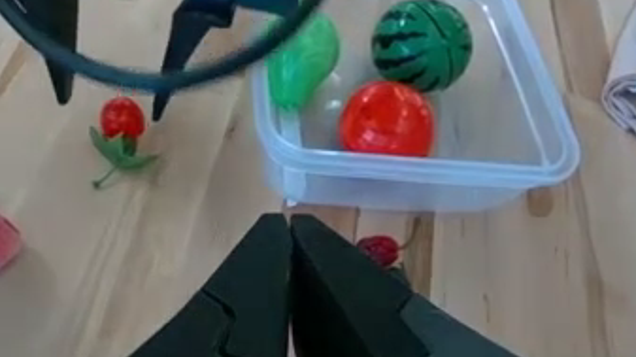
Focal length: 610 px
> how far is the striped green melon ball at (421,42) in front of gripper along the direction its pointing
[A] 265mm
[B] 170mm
[A] 265mm
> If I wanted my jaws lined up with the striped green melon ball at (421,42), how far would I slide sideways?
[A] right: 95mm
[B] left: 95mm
[A] right: 95mm
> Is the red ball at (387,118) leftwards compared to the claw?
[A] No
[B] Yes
[A] No
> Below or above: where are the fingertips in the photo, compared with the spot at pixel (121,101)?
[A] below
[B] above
[A] below
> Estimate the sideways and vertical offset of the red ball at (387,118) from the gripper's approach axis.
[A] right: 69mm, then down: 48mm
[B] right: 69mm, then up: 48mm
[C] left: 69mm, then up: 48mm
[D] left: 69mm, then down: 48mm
[A] right: 69mm, then down: 48mm
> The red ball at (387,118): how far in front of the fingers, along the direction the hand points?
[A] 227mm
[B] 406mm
[A] 227mm
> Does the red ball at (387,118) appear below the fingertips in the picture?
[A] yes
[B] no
[B] no
